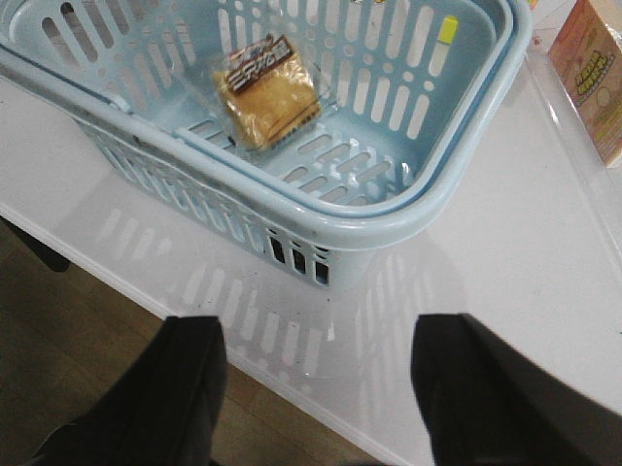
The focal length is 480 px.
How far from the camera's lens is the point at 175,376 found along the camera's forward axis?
90 millimetres

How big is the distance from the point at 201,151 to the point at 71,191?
258mm

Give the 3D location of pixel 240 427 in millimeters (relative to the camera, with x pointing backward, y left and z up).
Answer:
(-1073, 150, -459)

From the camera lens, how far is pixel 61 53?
367 mm

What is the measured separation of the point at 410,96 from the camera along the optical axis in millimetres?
412

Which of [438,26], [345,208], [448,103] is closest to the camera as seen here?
[345,208]

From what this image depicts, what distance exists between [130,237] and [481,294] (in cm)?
31.0

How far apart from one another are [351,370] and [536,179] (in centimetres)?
25.9

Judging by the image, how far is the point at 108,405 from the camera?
0.274 feet

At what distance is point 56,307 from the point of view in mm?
1210

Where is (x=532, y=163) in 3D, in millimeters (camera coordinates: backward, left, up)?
(-473, -220, 57)

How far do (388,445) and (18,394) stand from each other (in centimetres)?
107.2

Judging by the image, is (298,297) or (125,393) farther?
(298,297)

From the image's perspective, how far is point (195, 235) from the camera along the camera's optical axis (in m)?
0.431

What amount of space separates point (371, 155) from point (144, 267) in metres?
0.235

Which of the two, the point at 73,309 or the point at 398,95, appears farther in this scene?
the point at 73,309

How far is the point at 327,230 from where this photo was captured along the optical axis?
0.230m

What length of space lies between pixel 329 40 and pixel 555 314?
29.9 centimetres

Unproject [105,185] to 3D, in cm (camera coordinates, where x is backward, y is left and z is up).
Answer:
(-45.5, 19.1, 3.4)

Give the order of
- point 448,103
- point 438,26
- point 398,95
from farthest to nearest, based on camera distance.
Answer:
point 398,95
point 448,103
point 438,26

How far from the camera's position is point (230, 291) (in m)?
0.406

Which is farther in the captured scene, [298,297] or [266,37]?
[266,37]

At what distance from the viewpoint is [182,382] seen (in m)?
0.088
